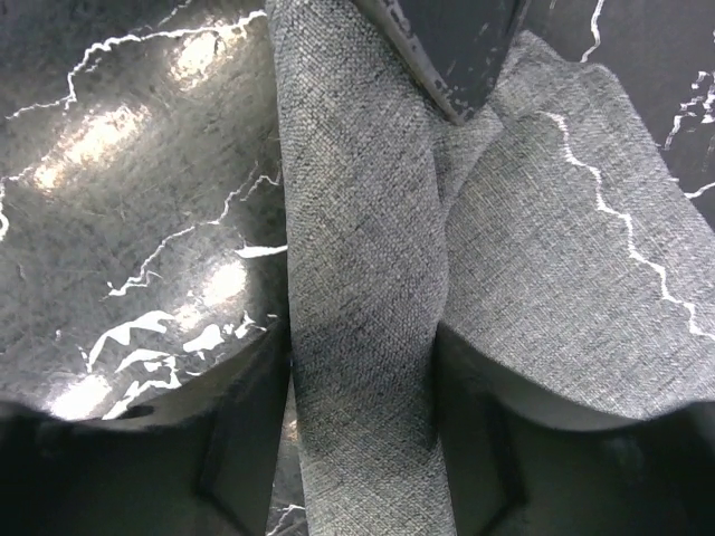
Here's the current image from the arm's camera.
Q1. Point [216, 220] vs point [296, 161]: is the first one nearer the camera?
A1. no

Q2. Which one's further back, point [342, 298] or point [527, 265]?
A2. point [527, 265]

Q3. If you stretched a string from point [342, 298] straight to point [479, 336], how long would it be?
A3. 2.4 inches

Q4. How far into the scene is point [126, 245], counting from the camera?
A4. 5.5 inches

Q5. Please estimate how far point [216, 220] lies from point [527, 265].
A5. 4.1 inches

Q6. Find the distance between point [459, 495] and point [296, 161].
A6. 3.4 inches

